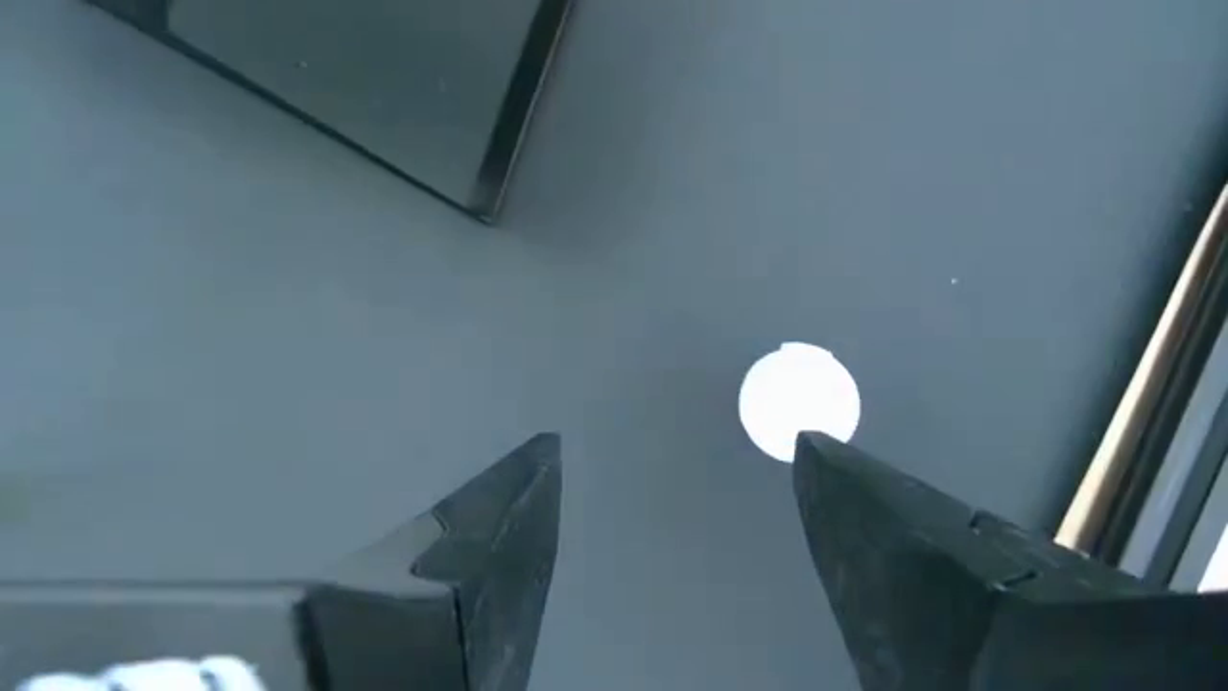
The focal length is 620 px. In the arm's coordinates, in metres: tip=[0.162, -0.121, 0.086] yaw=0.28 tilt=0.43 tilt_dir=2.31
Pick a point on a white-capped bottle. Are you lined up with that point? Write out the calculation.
White-capped bottle: at (801, 400)
Going straight down, the gripper lands at: (708, 411)
Offset right in the picture ≈ 0.024 m
Offset up in the picture ≈ 0.008 m
Picture right, in the arm's axes = (cos(yaw), sin(yaw)) = (cos(0.28), sin(0.28)) = (0.961, 0.276)
Picture up, in the arm's axes = (-sin(yaw), cos(yaw)) = (-0.276, 0.961)
Move = offset right × picture right + offset up × picture up = 0.024 × (0.961, 0.276) + 0.008 × (-0.276, 0.961) = (0.021, 0.014) m
Target = tip + move = (0.162, -0.121) + (0.021, 0.014) = (0.183, -0.107) m
Distance to move = √(0.021² + 0.014²) = 0.025 m
Lined up (within 0.02 m)? 0.025 ≥ 0.02, so no
